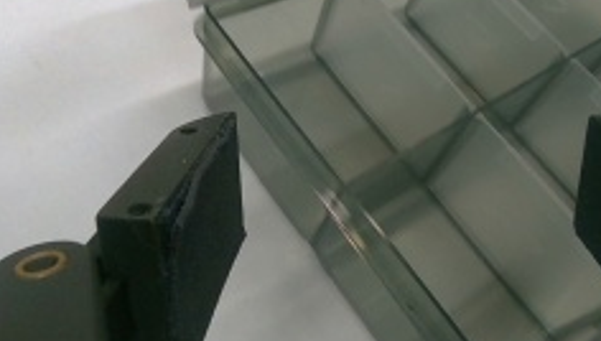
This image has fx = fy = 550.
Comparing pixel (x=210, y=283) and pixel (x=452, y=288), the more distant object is pixel (x=452, y=288).
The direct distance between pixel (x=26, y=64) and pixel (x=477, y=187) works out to 6 inches.
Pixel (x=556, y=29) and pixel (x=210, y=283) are 8 inches apart.
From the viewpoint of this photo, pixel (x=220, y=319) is 6 inches away.
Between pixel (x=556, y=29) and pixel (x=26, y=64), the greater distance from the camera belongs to pixel (x=556, y=29).
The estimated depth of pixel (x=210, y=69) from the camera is 7 inches.
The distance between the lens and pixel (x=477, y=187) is 6 inches.
